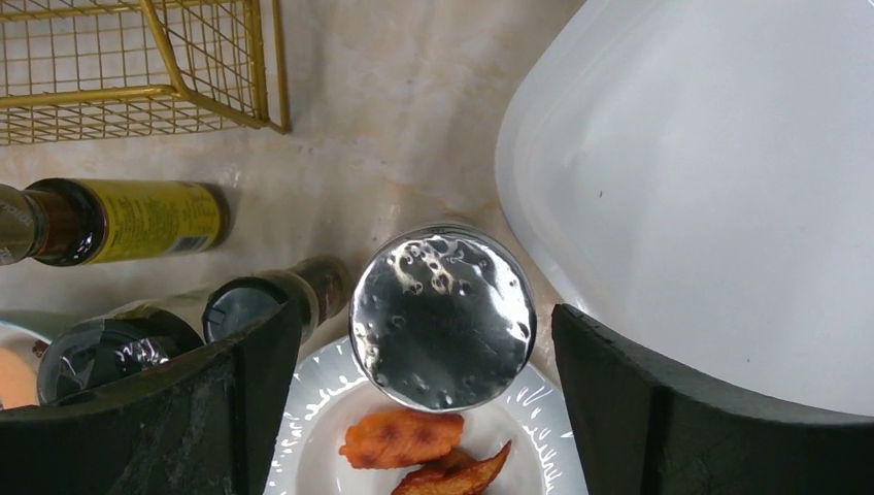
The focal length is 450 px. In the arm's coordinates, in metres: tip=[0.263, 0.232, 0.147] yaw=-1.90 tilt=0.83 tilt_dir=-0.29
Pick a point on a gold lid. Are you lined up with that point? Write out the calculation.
Gold lid: pixel (17, 210)
Spot straight below the gripper: (425, 312)
Gap right in the image ~ -0.140 m
Gap up in the image ~ 0.032 m
Image right, in the arm's axes = (cos(yaw), sin(yaw)) = (cos(-1.90), sin(-1.90)) = (-0.323, -0.946)
Image up, in the arm's axes = (-sin(yaw), cos(yaw)) = (0.946, -0.323)
Move = gap right * image right + gap up * image up = -0.140 * (-0.323, -0.946) + 0.032 * (0.946, -0.323) = (0.075, 0.122) m
Goal = tip + move = (0.263, 0.232) + (0.075, 0.122) = (0.338, 0.354) m
Length of the move = sqrt(0.075**2 + 0.122**2) = 0.143 m
Lined up (within 0.02 m)? 0.143 >= 0.02, so no
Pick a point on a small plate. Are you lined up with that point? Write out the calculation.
Small plate: pixel (332, 394)
Spot straight below the gripper: (425, 312)
Gap right in the image ~ -0.060 m
Gap up in the image ~ -0.068 m
Image right, in the arm's axes = (cos(yaw), sin(yaw)) = (cos(-1.90), sin(-1.90)) = (-0.323, -0.946)
Image up, in the arm's axes = (-sin(yaw), cos(yaw)) = (0.946, -0.323)
Move = gap right * image right + gap up * image up = -0.060 * (-0.323, -0.946) + (-0.068) * (0.946, -0.323) = (-0.045, 0.079) m
Goal = tip + move = (0.263, 0.232) + (-0.045, 0.079) = (0.218, 0.311) m
Length of the move = sqrt((-0.045)**2 + 0.079**2) = 0.091 m
Lined up (within 0.02 m)? 0.091 >= 0.02, so no
